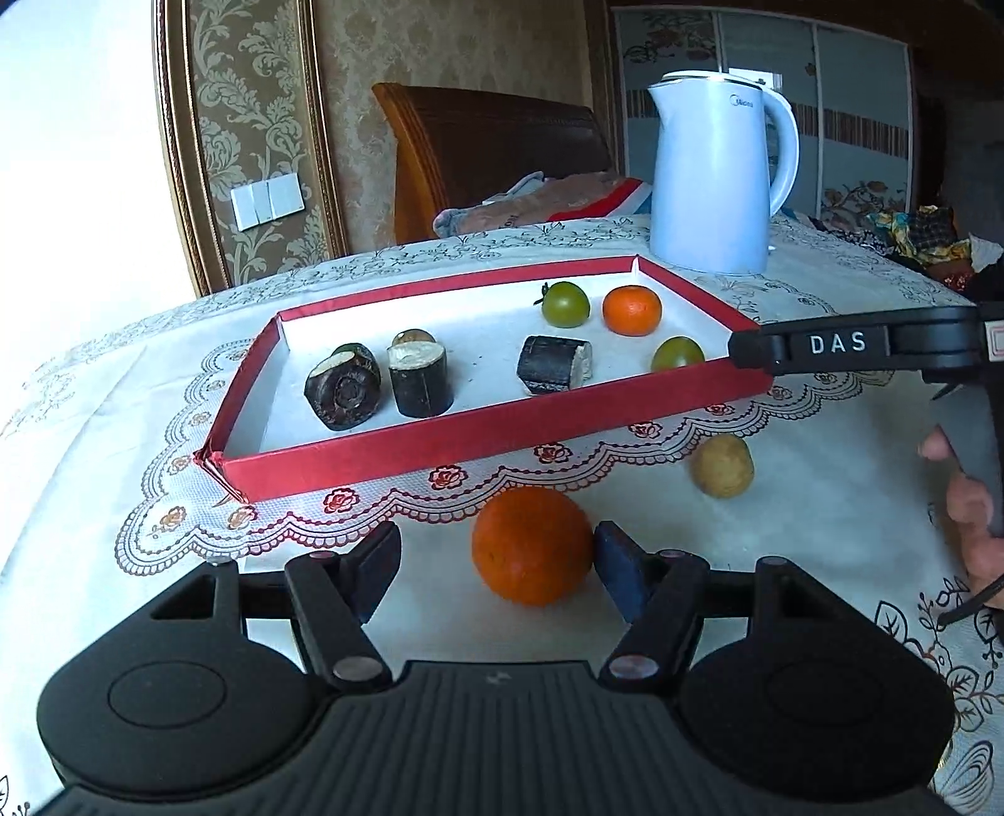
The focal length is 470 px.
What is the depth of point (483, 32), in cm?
134.3
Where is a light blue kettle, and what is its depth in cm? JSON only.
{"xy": [716, 199], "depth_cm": 42.8}
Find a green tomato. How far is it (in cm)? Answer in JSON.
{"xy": [566, 304], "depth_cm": 32.8}
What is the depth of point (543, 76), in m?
1.818
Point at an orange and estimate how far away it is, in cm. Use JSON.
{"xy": [531, 539], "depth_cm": 13.3}
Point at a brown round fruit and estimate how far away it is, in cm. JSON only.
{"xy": [720, 463], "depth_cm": 18.5}
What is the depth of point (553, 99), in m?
1.952
